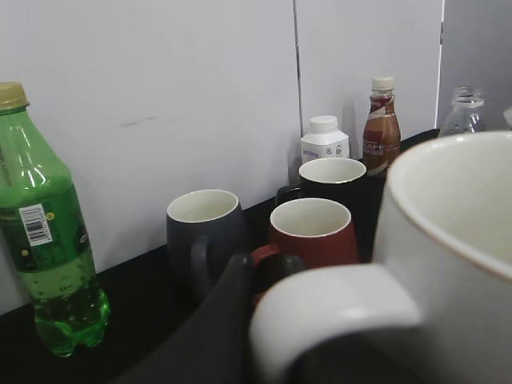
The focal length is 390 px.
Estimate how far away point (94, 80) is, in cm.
42.3
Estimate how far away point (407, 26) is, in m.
0.758
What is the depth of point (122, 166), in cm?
46.3
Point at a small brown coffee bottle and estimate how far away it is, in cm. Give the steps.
Location: (381, 136)
Edge pixels: (379, 177), (385, 77)
Span in the image = sqrt((385 - 379)^2 + (177 - 77)^2) = 100 px
True span: about 15.8 cm
Depth = focal length * true span / span in the image = 390 * 15.8 / 100 = 61.6 cm
